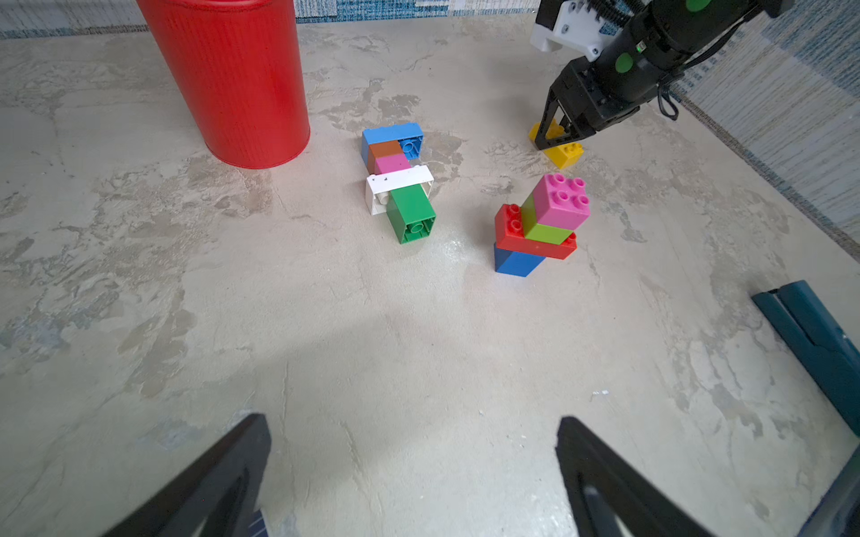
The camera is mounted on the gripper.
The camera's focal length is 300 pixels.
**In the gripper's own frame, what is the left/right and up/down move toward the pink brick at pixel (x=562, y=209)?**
right 10.7 cm; up 1.9 cm

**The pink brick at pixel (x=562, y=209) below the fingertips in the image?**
no

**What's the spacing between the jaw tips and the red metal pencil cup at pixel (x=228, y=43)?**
approximately 26.5 cm

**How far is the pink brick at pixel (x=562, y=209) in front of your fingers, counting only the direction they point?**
approximately 15.0 cm

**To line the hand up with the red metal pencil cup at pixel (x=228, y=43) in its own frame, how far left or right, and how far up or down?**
left 13.3 cm; up 12.0 cm

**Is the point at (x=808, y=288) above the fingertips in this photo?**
yes

